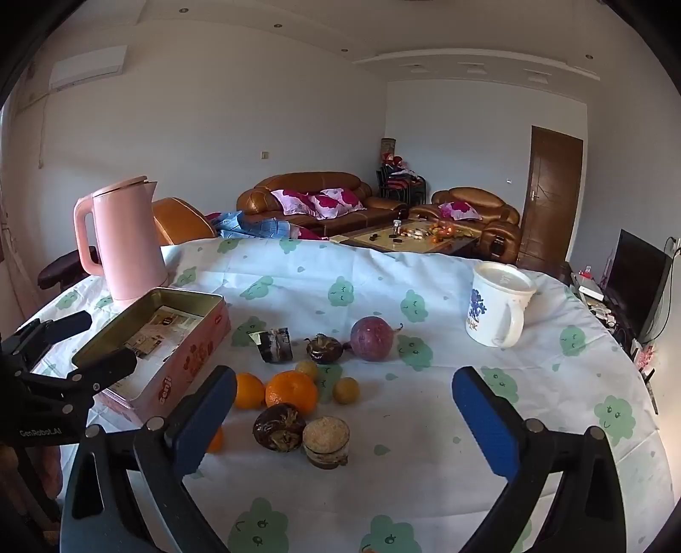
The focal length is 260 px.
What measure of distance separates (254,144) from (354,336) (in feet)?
9.778

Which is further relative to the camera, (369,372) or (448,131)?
(448,131)

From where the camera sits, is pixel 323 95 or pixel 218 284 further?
pixel 323 95

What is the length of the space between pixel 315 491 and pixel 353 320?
242 mm

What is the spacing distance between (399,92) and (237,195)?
3.475 metres

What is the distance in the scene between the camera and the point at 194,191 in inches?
85.52

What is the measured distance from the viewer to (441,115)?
336.3cm

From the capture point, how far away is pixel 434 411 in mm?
230

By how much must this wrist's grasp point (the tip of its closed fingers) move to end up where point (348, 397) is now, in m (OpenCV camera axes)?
(0.004, 0.063, 0.106)

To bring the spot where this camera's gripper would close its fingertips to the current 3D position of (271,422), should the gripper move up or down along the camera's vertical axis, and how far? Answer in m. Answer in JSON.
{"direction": "down", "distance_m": 0.063}

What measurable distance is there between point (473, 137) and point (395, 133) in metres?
1.414

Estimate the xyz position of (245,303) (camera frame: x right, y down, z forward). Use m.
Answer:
(-0.159, 0.017, 0.403)

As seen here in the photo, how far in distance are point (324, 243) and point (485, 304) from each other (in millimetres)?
302

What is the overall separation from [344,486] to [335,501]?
15 mm

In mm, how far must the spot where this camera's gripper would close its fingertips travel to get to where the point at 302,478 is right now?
121

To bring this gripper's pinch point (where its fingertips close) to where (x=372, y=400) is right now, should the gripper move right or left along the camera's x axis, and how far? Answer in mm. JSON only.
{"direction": "right", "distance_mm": 27}

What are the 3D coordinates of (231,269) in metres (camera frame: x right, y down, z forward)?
(-0.215, -0.046, 0.468)

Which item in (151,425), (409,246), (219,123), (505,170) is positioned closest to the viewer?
(151,425)

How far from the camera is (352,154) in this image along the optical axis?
3680 mm

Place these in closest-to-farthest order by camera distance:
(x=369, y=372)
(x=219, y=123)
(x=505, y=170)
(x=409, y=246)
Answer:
(x=369, y=372) < (x=409, y=246) < (x=219, y=123) < (x=505, y=170)

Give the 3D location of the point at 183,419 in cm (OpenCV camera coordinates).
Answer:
(-5.3, 4.2, 6.7)

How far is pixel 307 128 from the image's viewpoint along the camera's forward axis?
292.3 centimetres

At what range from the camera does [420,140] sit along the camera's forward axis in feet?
12.333

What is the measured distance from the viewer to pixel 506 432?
0.204 feet

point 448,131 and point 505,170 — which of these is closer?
point 505,170

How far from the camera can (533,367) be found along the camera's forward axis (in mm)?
272

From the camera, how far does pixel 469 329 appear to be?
34.5 cm
